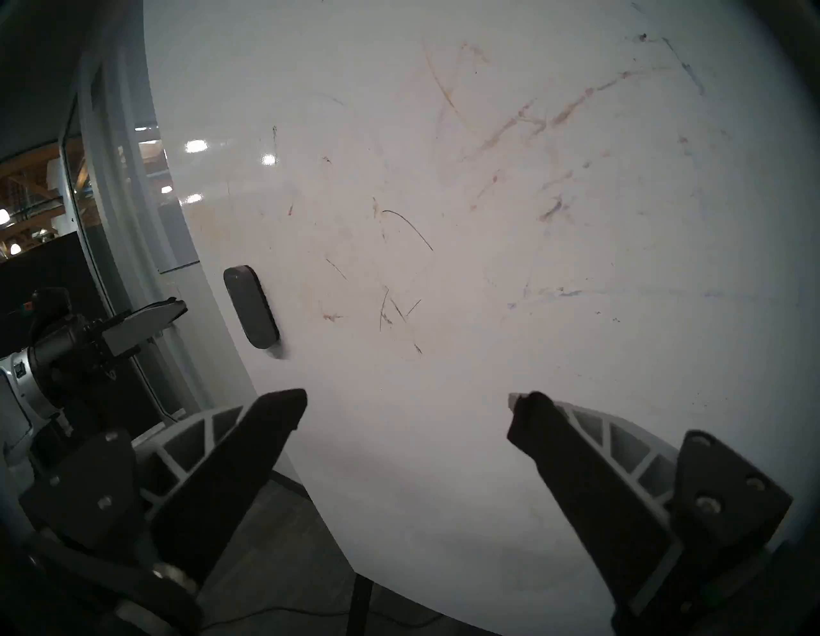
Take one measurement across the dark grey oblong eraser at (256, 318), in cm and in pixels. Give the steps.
True span ≈ 12.7 cm
Opposite edges: (235, 266), (268, 347)
Apparent span = √((268 - 235)² + (347 - 266)²) = 87 px
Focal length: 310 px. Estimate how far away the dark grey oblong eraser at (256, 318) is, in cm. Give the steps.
Depth = focal length × true span / apparent span = 310 × 12.7 / 87 = 45.3 cm
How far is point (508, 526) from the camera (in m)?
0.379
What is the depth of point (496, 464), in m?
0.341
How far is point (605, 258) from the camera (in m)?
0.207
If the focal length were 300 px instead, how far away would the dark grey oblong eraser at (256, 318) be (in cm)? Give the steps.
Depth = focal length × true span / apparent span = 300 × 12.7 / 87 = 43.8 cm
